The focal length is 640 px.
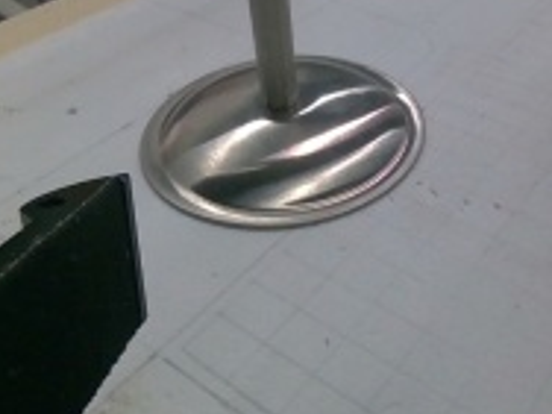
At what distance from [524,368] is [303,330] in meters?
0.084

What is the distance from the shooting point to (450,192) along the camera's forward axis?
0.295 metres

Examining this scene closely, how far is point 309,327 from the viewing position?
25.2 centimetres

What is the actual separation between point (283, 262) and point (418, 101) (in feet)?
0.446

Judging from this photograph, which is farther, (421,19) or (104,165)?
(421,19)

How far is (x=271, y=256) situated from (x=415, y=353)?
77 millimetres

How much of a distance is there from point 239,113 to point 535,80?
173mm

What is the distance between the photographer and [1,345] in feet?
0.227

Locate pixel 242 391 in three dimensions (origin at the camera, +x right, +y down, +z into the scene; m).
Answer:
(-0.011, 0.065, 0.236)

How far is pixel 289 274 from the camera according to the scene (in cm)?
27.3

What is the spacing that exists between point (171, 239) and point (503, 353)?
151 millimetres

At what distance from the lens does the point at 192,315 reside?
264mm

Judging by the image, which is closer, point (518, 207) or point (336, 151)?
point (518, 207)

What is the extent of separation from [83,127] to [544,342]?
0.264 m

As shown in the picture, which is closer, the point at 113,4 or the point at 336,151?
the point at 336,151

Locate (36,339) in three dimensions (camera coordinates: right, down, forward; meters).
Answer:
(-0.025, 0.014, 0.075)

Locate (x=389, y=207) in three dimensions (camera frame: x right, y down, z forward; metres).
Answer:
(0.053, 0.000, 0.294)

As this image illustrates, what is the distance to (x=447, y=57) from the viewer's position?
384mm

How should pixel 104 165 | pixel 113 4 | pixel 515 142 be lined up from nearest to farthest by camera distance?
1. pixel 515 142
2. pixel 104 165
3. pixel 113 4

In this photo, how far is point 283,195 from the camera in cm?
30.2

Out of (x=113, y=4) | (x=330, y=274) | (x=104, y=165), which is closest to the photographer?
(x=330, y=274)

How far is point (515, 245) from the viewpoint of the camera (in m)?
0.267

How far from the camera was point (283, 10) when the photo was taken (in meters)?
0.295
